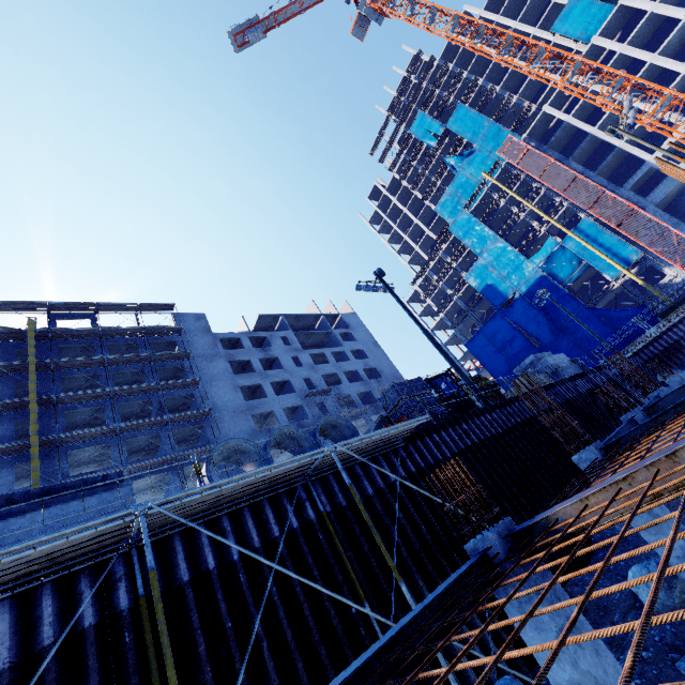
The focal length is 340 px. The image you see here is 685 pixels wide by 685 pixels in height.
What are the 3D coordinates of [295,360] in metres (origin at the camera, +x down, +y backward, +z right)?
(2.61, -50.66, -6.89)

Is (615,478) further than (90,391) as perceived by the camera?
No

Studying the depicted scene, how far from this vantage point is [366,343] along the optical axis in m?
58.9

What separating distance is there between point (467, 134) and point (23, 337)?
223 feet

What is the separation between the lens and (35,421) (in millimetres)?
26406

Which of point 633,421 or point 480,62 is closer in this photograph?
point 633,421

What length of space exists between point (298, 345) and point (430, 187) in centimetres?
4130

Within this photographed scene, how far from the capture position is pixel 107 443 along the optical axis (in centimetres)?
2959

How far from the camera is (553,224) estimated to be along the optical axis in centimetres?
4859

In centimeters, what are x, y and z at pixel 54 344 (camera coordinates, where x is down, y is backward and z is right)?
(16, -3391, -2856)

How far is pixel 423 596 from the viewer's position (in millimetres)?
8414

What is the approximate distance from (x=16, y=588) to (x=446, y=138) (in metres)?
76.5

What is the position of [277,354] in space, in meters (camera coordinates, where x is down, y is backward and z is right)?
(1.69, -47.06, -8.90)

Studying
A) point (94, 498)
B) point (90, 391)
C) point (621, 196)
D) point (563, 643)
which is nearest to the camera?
point (563, 643)

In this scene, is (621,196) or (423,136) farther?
(423,136)

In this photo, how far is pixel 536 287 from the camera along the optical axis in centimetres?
4825

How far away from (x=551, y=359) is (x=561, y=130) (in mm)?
39239

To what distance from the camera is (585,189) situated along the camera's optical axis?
44562 millimetres

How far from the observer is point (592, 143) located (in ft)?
150

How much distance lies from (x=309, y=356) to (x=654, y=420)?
43797mm

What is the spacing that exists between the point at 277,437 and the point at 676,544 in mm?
9811

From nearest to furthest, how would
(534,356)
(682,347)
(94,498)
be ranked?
(94,498)
(534,356)
(682,347)

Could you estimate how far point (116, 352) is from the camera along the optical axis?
1526 inches
